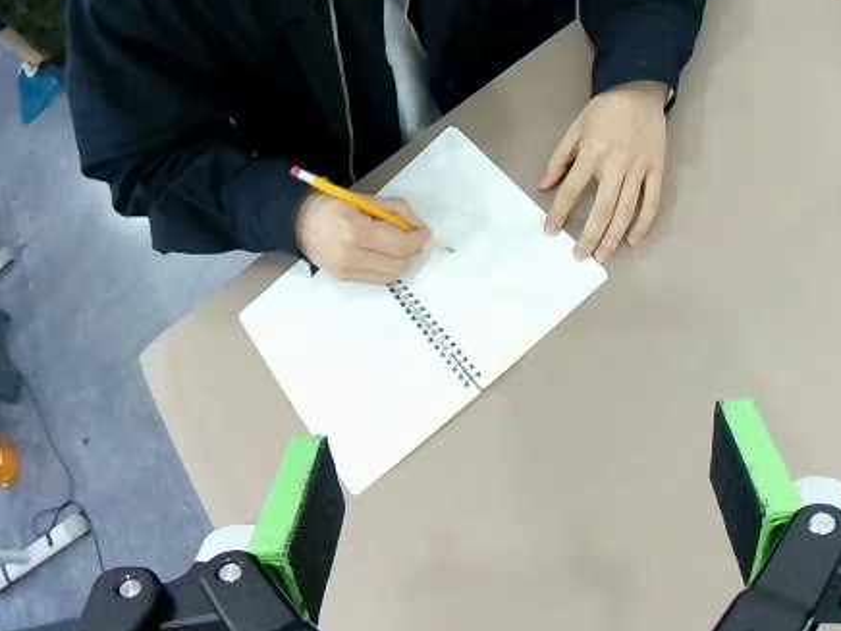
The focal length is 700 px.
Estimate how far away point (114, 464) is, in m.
1.564
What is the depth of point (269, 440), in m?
0.588
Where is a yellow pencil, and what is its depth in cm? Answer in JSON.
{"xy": [303, 176], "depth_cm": 55.9}
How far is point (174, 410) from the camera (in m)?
0.625
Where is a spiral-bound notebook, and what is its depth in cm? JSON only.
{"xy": [377, 365], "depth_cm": 58.5}
